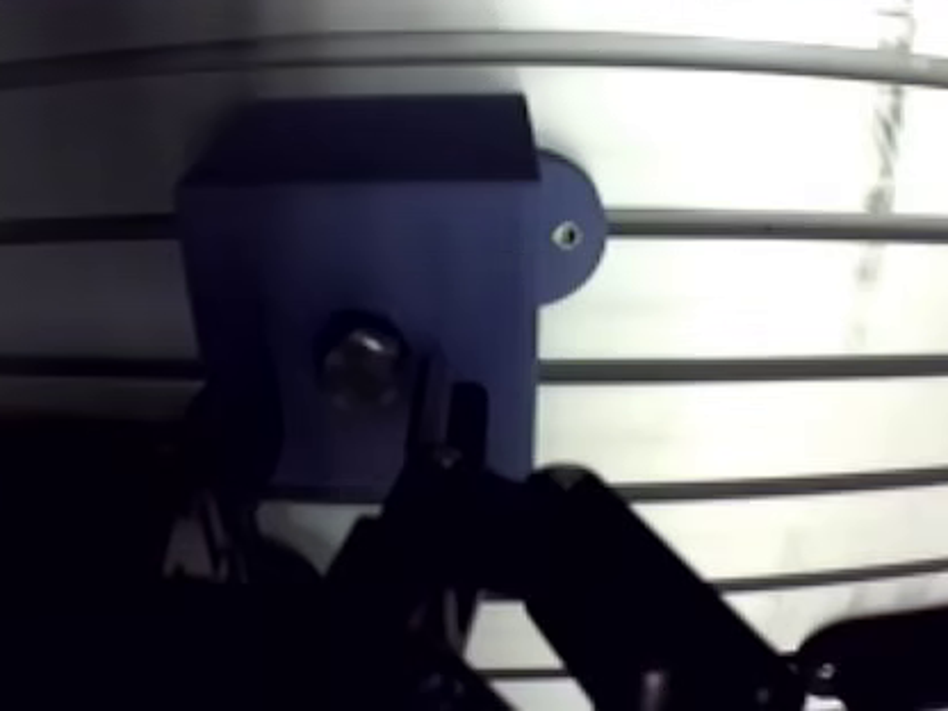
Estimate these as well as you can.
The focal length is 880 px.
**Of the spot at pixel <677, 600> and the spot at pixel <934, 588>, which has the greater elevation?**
spot at pixel <677, 600>

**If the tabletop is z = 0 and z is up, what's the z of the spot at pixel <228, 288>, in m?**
0.069

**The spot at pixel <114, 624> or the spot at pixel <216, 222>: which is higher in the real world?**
spot at pixel <114, 624>

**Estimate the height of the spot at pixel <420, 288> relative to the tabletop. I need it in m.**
0.069

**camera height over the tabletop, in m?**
0.230

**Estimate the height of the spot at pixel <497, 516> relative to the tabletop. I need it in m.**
0.132

